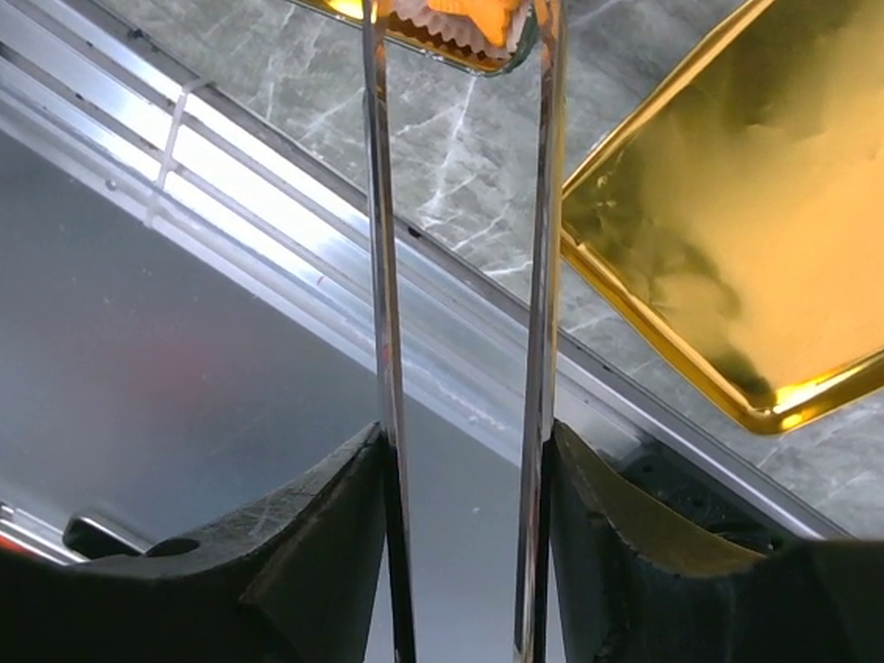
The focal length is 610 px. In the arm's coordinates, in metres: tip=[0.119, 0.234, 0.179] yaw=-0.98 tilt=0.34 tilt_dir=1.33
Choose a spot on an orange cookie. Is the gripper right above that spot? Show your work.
Orange cookie: pixel (496, 19)
Going straight down, the gripper lands at: (564, 191)
Error right in the picture ≈ -0.024 m
Error up in the picture ≈ 0.072 m
Picture right, in the arm's axes = (cos(yaw), sin(yaw)) = (cos(-0.98), sin(-0.98)) = (0.557, -0.830)
Picture up, in the arm's axes = (-sin(yaw), cos(yaw)) = (0.830, 0.557)
Move = error right × picture right + error up × picture up = -0.024 × (0.557, -0.830) + 0.072 × (0.830, 0.557) = (0.046, 0.060) m
New position = tip + move = (0.119, 0.234) + (0.046, 0.060) = (0.165, 0.294) m
Distance to move = √(0.046² + 0.060²) = 0.076 m
Lined up (within 0.02 m)? 0.076 ≥ 0.02, so no
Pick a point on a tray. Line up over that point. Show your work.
Tray: pixel (774, 217)
Going straight down, the gripper lands at: (564, 191)
Error right in the picture ≈ 0.092 m
Error up in the picture ≈ -0.006 m
Picture right, in the arm's axes = (cos(yaw), sin(yaw)) = (cos(-0.98), sin(-0.98)) = (0.557, -0.830)
Picture up, in the arm's axes = (-sin(yaw), cos(yaw)) = (0.830, 0.557)
Move = error right × picture right + error up × picture up = 0.092 × (0.557, -0.830) + (-0.006) × (0.830, 0.557) = (0.046, -0.080) m
New position = tip + move = (0.119, 0.234) + (0.046, -0.080) = (0.165, 0.154) m
Distance to move = √(0.046² + (-0.080)²) = 0.092 m
Lined up before moving (within 0.02 m)? 0.092 ≥ 0.02, so no
